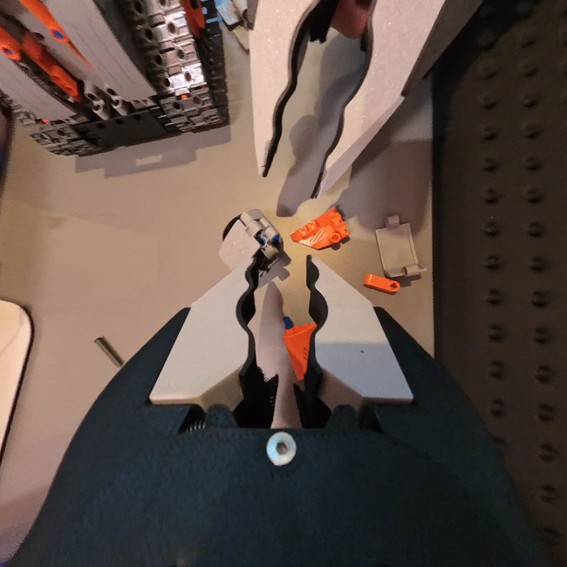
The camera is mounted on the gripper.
- Give the depth of the black wheel at (231, 225) relative to the camera. Answer in a sentence.
- The picture puts the black wheel at (231, 225) at a depth of 162 mm.
- what is distance between pixel (205, 432) and the blue pin at (288, 323)
Answer in a sentence.
- Pixel (205, 432) and the blue pin at (288, 323) are 120 mm apart.
- Find the distance between the blue pin at (288, 323) and the camera. Answer in a sentence.
- The picture puts the blue pin at (288, 323) at a depth of 170 mm.
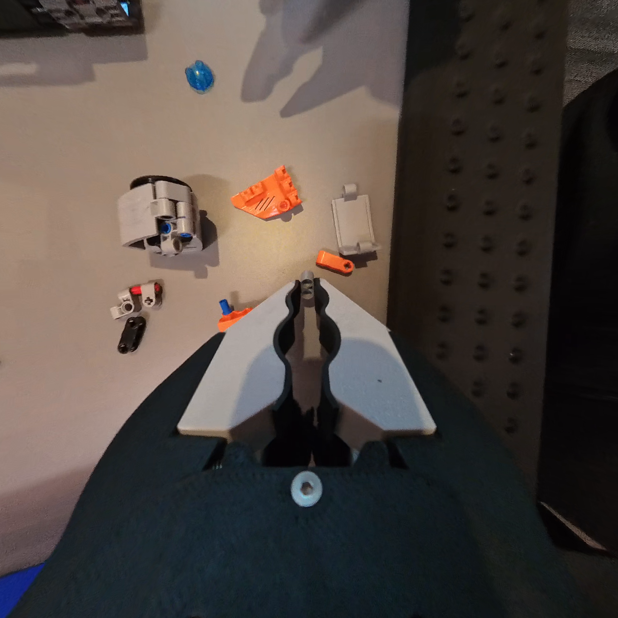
- Give the depth of pixel (0, 243) relative to the camera. Answer in a sentence.
- The picture puts pixel (0, 243) at a depth of 159 mm.
- what is distance between the grey hinged panel at (353, 222) and the orange liftarm at (334, 263)
Answer in a sentence.
- The grey hinged panel at (353, 222) and the orange liftarm at (334, 263) are 30 mm apart.
- Find the distance between the grey hinged panel at (353, 222) and the camera. Answer in a sentence.
- The picture puts the grey hinged panel at (353, 222) at a depth of 168 mm.
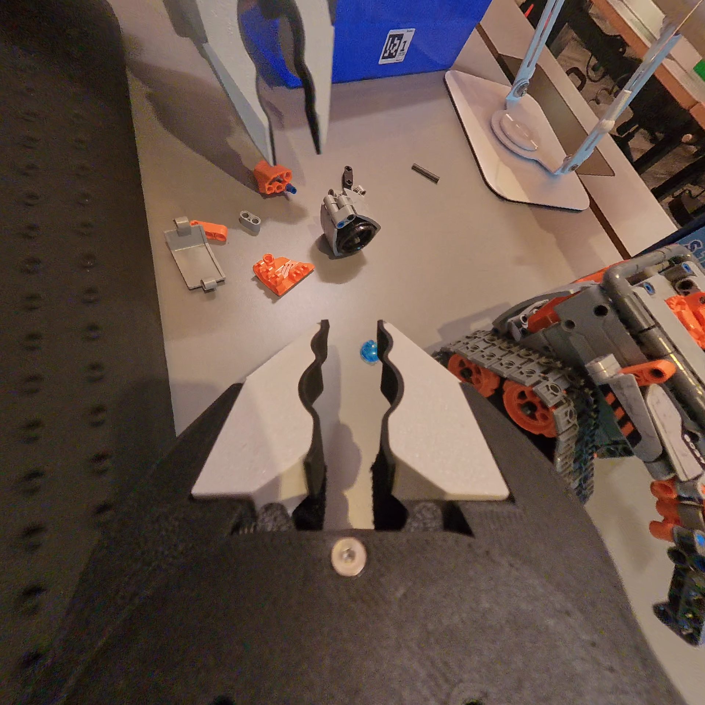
- Give the depth of pixel (261, 396) relative to the camera. Answer in a sentence.
- The picture puts pixel (261, 396) at a depth of 88 mm.
- what is distance between the tracked model at (572, 362) and the small orange beam at (213, 228)
Answer in a sentence.
- The tracked model at (572, 362) and the small orange beam at (213, 228) are 243 mm apart.
- Find the distance between the grey two-hole link at (250, 220) and the camera. Answer in a sentence.
- The picture puts the grey two-hole link at (250, 220) at a depth of 220 mm.
